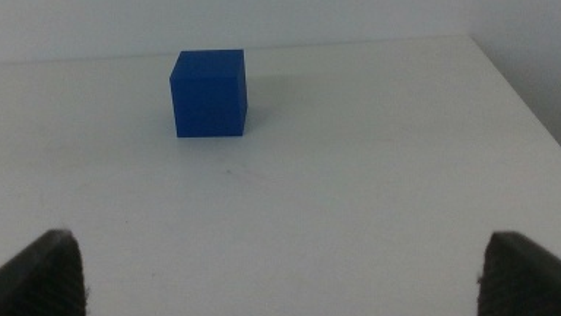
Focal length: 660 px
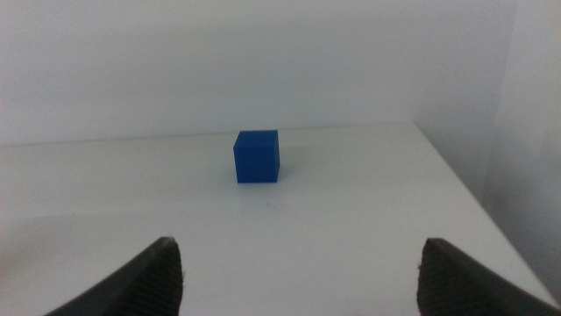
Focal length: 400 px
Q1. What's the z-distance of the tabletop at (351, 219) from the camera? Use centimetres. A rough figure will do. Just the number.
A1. 41

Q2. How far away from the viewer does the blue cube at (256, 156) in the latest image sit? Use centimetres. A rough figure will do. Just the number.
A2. 48

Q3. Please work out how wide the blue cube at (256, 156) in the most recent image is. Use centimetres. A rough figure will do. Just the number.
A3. 6

